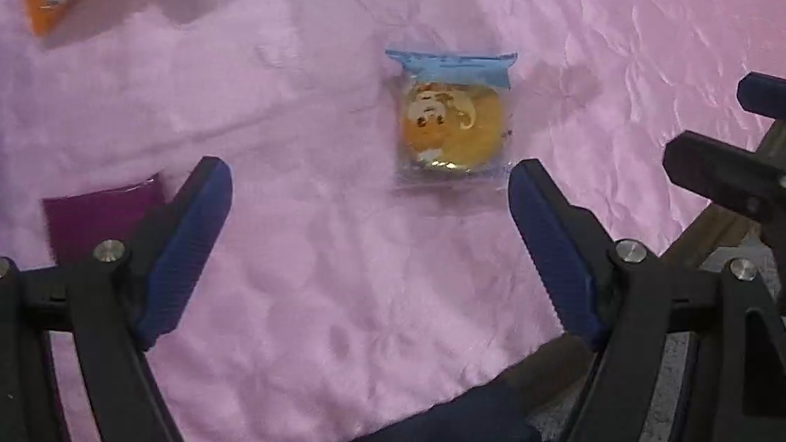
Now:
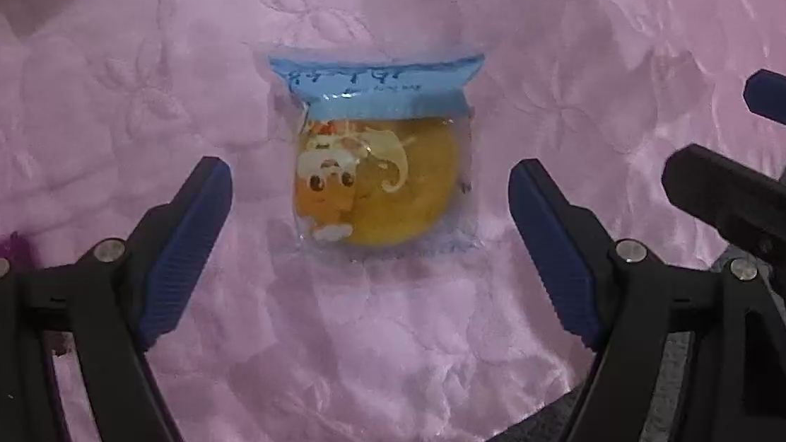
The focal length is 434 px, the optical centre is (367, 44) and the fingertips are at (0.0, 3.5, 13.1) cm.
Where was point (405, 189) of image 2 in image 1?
[473, 130]
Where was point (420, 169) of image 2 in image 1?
[481, 119]
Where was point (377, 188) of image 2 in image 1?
[457, 126]
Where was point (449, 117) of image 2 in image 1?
[497, 89]
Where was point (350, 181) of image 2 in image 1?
[442, 121]
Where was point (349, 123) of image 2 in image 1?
[442, 84]
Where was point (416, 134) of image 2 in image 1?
[480, 96]
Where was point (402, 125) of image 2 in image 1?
[472, 89]
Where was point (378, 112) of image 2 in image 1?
[460, 79]
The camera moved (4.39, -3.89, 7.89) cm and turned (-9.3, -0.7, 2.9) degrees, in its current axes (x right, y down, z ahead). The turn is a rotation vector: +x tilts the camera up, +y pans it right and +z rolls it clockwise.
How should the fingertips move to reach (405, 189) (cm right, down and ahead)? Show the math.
In image 1: (473, 130)
Lens distortion: small
Corrected for the turn = (473, 130) rotated by (9.3, 0.7, -2.9) degrees = (479, 53)
Disparity in y = 53 - 189 = -136 px
Pixels from centre = 53 - 44 = 9 px
Depth = (focal length · move down - pixels from centre · move ahead) / disparity = (434 · (-3.89) - 9 · 7.89) / (-136) = (-1688.26 - 71.01) / (-136) = -1759.27 / (-136) = 12.9 cm
Right of the camera ≈ 1.2 cm
Down from the camera ≈ 4.5 cm
From the fingertips = (right, down, depth) - fingertips = (1.2, 4.5, 12.9) - (0.0, 3.5, 13.1) = (1.2, 1.0, -0.2) cm
Between the fingers? yes
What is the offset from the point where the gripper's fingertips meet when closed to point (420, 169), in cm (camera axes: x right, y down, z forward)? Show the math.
In image 1: (481, 119)
Lens distortion: small
Corrected for the turn = (481, 119) rotated by (9.3, 0.7, -2.9) degrees = (487, 42)
Disparity in y = 42 - 169 = -127 px
Pixels from centre = 42 - 44 = -2 px
Depth = (focal length · move down - pixels from centre · move ahead) / disparity = (434 · (-3.89) - (-2) · 7.89) / (-127) = (-1688.26 - (-15.78)) / (-127) = -1672.48 / (-127) = 13.2 cm
Right of the camera = (x - centre x) · depth / focal length = (420 - 367) · 13.2 / 434 = 1.6 cm
Down from the camera = (y - centre y) · depth / focal length = (169 - 44) · 13.2 / 434 = 3.8 cm
From the fingertips = (right, down, depth) - fingertips = (1.6, 3.8, 13.2) - (0.0, 3.5, 13.1) = (1.6, 0.3, 0.1) cm
Between the fingers? yes
